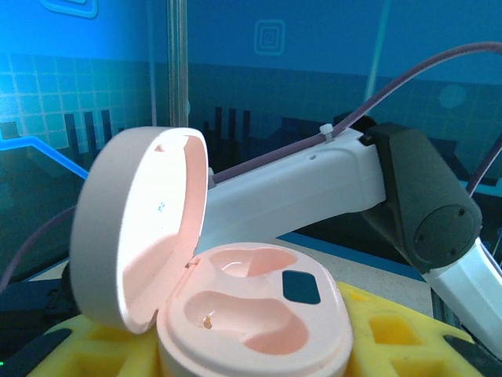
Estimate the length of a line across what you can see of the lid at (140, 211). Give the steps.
Actual size ≈ 3.7 cm
Edges: (112, 326), (161, 127)
Apparent size = sqrt((161 - 112)^2 + (326 - 127)^2) = 205 px
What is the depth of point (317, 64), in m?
0.68
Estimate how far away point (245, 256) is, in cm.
9.0
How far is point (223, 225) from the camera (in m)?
0.22
